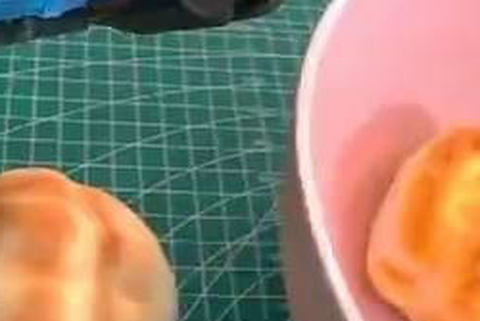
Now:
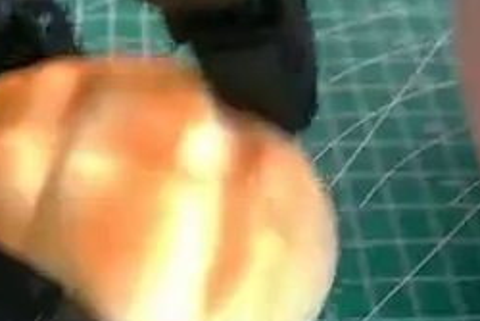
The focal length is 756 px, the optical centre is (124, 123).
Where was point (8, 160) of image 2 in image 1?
out of view
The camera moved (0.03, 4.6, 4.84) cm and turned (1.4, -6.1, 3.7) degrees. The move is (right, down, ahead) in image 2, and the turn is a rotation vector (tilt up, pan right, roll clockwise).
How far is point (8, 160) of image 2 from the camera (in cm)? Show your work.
In image 1: out of view, so can't triangulate
Depth by eye ~ 12.5 cm
